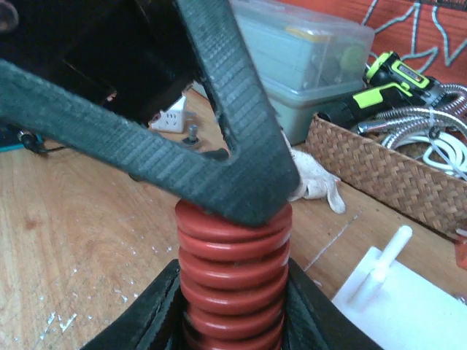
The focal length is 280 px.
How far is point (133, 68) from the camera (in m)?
0.113
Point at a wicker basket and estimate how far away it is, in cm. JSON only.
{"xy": [417, 189], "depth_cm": 39.2}
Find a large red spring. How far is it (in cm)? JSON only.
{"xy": [234, 265], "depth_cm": 6.7}
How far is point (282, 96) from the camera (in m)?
0.477
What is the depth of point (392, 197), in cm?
41.9
